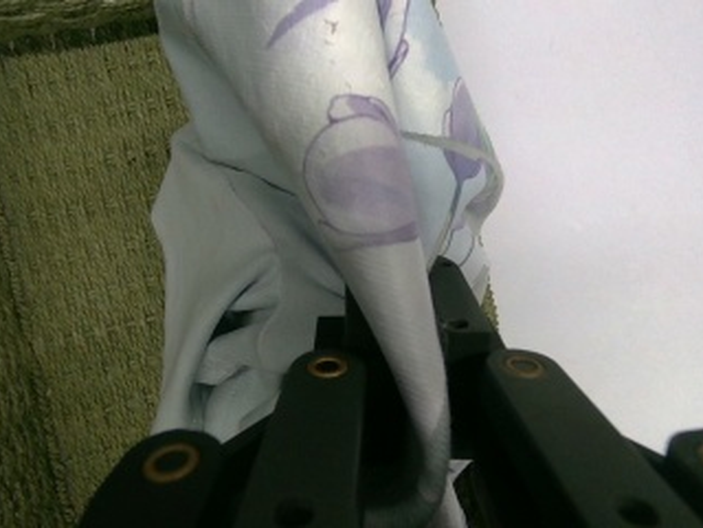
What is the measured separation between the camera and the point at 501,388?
2.71 inches

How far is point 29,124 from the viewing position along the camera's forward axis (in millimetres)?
287

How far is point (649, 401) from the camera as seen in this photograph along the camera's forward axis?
1.064 ft

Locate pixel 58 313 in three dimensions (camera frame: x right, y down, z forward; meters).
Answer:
(-0.181, 0.031, 0.292)

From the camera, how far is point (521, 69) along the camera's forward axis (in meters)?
0.31

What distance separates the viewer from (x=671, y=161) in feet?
1.05

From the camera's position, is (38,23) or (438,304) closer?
(438,304)

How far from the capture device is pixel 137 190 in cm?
29.1

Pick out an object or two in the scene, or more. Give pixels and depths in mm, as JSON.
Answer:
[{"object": "cloth", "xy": [383, 273], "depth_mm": 80}]

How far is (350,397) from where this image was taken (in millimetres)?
67

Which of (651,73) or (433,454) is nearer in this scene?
(433,454)

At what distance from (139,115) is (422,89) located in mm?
247

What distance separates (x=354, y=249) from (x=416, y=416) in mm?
30

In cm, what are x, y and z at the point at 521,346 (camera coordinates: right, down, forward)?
(11.3, 5.5, 31.8)

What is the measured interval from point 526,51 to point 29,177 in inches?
12.74

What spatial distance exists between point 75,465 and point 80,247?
136 mm

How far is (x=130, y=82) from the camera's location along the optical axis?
0.29 m

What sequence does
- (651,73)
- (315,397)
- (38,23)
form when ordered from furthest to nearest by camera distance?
1. (651,73)
2. (38,23)
3. (315,397)
